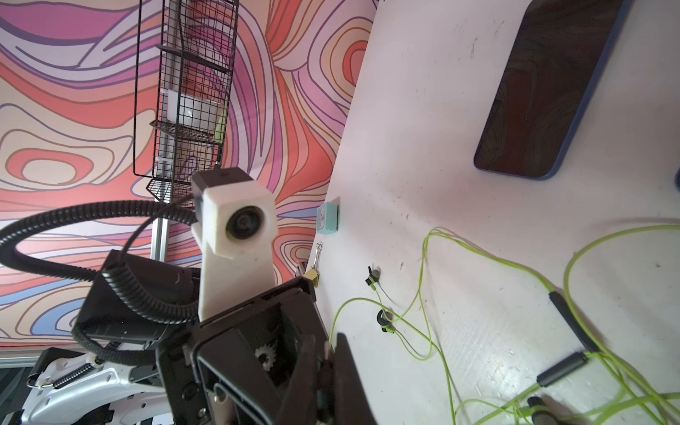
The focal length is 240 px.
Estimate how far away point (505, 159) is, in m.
0.223
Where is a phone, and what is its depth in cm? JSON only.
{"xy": [567, 33], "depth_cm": 19.3}
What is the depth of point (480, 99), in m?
0.262
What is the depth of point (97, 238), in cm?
54.8
